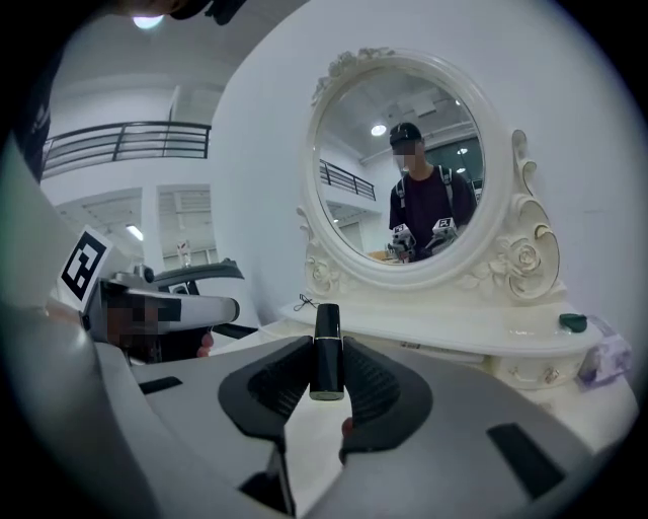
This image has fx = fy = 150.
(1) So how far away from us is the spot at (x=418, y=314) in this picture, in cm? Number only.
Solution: 30.1
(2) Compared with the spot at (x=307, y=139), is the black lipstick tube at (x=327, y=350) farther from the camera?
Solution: No.
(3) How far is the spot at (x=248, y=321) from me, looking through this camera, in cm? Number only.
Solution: 70.5
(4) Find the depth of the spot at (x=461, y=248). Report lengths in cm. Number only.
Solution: 24.0
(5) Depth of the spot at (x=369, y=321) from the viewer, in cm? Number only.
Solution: 31.7
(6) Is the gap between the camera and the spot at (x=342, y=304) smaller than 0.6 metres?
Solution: Yes.
